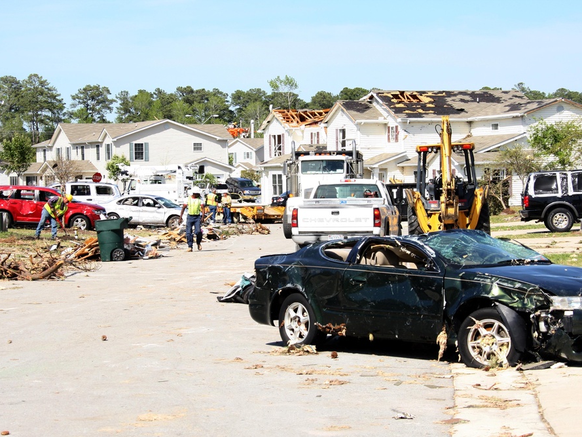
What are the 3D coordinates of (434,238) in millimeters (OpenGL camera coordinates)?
(1713, -243, -9747)

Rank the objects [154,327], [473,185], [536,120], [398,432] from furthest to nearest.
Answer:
1. [536,120]
2. [473,185]
3. [154,327]
4. [398,432]

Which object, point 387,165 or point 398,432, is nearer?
point 398,432

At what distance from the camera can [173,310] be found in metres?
13.8

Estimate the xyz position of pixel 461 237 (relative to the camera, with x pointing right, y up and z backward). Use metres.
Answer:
(2.06, -0.23, -9.87)

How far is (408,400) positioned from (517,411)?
1.04 meters

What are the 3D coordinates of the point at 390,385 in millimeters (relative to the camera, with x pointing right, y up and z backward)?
(1002, -1681, -8204)

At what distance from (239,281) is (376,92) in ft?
145

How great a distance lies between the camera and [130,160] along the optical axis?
237 feet

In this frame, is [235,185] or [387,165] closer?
[387,165]

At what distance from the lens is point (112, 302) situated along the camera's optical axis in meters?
14.9

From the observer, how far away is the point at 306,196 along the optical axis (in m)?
24.9

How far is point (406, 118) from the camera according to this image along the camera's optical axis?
5381 cm

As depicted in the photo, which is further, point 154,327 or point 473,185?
point 473,185

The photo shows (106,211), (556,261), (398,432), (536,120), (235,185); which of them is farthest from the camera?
(235,185)

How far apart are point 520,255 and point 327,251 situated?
2369 millimetres

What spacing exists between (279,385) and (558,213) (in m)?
20.5

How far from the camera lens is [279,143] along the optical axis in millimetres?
69181

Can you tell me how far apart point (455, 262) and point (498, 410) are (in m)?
2.38

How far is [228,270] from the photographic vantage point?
65.3 feet

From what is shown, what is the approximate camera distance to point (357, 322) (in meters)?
9.65

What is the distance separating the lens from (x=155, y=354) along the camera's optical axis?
1006 cm

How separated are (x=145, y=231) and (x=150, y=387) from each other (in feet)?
80.4
